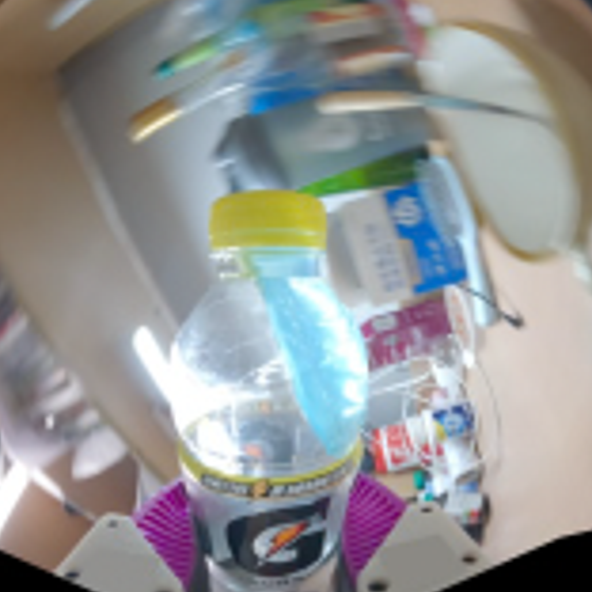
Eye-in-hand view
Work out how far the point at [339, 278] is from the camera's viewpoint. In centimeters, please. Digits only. 41.3
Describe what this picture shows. A gripper with purple ridged fingers holds a clear plastic bottle with a yellow top and a light blue shape showing at its neck and shoulder, above a blurry, cluttered surface with boxes, packets and a pale oval object.
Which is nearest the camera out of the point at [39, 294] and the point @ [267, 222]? point @ [267, 222]
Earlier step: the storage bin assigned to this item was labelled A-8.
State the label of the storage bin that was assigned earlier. The assigned storage bin was labelled A-8.
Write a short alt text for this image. A clear sports drink bottle held between purple gripper fingers over a cluttered surface.
